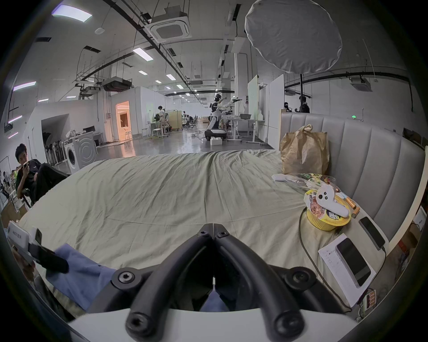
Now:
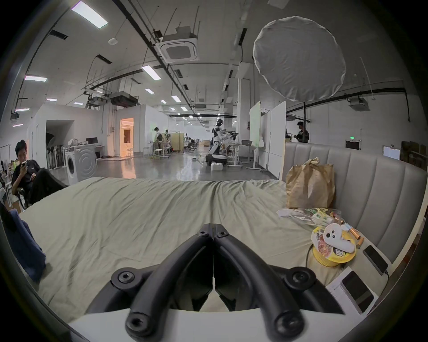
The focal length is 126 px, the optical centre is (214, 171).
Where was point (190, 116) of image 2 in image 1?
[187, 93]
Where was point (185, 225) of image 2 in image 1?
[183, 189]
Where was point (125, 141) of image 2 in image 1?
[122, 125]
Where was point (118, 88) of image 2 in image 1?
[110, 74]
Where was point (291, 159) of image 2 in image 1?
[287, 129]
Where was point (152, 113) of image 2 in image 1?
[147, 94]
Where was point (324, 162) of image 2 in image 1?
[318, 130]
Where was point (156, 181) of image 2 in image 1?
[156, 156]
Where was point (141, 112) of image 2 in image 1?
[136, 94]
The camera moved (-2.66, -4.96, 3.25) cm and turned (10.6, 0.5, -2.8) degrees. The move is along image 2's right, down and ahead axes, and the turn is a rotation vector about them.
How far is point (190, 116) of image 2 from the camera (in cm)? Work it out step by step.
Same point in image 1: (187, 93)
Lens distortion: too large to triangulate
Depth: about 688.8 cm
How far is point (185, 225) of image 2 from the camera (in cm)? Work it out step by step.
Same point in image 1: (183, 189)
Lens distortion: too large to triangulate
Depth: about 46.2 cm
